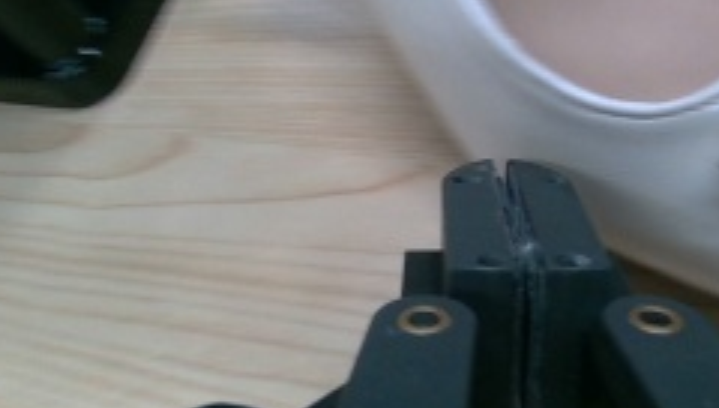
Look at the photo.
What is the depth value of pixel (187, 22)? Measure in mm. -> 192
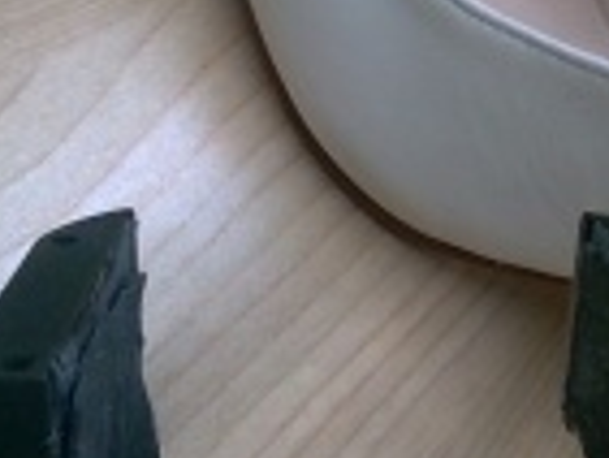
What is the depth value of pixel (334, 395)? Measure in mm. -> 144
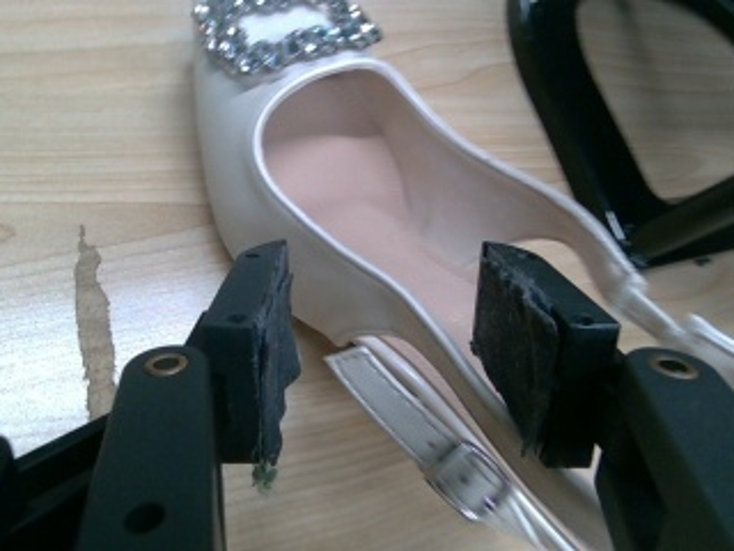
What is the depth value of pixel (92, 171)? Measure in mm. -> 159
